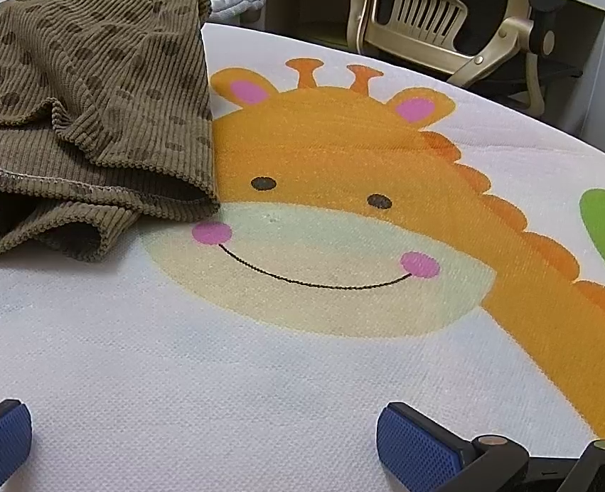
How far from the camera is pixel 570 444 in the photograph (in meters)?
0.16

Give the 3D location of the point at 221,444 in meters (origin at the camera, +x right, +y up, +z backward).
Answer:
(-0.023, -0.058, -0.147)

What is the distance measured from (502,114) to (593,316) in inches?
9.06

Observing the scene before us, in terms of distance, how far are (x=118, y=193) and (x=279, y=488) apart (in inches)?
5.75

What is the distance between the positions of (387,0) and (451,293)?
1.14m

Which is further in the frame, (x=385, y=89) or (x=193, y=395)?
(x=385, y=89)

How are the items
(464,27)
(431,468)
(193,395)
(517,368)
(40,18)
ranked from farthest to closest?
(464,27) > (40,18) > (517,368) > (193,395) > (431,468)

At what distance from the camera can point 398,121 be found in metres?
0.36

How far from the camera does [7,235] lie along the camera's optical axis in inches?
7.86

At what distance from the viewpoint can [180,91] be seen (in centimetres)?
29.0

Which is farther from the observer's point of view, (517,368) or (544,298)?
(544,298)

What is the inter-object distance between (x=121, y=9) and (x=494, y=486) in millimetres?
340

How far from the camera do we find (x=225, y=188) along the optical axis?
27.0 cm

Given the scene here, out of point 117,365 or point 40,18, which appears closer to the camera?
point 117,365

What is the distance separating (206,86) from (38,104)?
0.10 m

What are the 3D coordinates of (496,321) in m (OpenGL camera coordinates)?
(0.080, -0.029, -0.205)

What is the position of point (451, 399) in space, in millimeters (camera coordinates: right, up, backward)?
(52, -50, -171)

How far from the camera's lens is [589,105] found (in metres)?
1.30

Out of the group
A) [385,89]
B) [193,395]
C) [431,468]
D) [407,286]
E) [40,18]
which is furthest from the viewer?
[385,89]

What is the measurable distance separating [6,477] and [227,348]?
9.2 centimetres

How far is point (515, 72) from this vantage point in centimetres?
101.0

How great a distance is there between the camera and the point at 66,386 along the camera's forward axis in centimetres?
15.5

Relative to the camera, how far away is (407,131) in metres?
0.35
